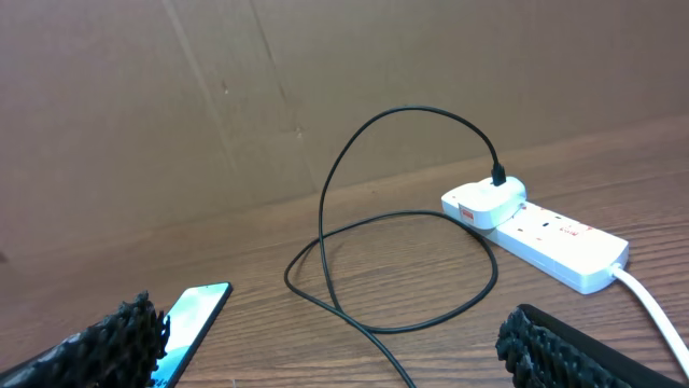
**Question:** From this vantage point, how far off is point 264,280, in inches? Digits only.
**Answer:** 18.1

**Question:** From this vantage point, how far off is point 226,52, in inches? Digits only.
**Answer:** 22.7

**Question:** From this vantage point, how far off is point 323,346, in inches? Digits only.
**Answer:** 13.1

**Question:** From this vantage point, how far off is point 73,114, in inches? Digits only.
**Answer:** 26.1

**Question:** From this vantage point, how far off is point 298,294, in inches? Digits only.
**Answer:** 15.7

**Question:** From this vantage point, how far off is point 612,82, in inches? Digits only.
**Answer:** 20.5

